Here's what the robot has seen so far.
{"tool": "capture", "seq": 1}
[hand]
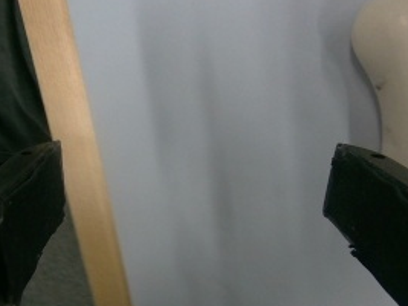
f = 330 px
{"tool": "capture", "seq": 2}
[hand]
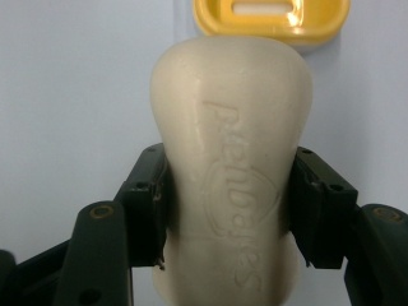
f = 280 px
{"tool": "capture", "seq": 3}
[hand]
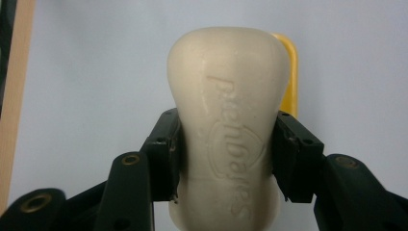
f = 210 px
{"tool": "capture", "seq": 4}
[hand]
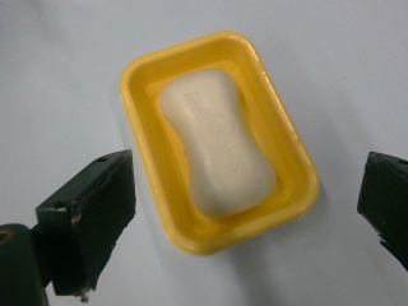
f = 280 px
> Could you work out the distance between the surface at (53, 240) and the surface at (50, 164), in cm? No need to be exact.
16 cm
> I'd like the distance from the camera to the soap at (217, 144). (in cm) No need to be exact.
16 cm
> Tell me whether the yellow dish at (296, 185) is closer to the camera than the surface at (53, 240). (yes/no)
No
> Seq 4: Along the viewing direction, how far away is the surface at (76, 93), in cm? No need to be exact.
22 cm
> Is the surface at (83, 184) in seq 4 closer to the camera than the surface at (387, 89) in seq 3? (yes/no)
Yes
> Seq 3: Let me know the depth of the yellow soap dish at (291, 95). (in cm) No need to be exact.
18 cm
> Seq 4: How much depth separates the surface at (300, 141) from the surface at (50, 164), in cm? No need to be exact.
4 cm
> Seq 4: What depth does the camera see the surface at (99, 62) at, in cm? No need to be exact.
22 cm
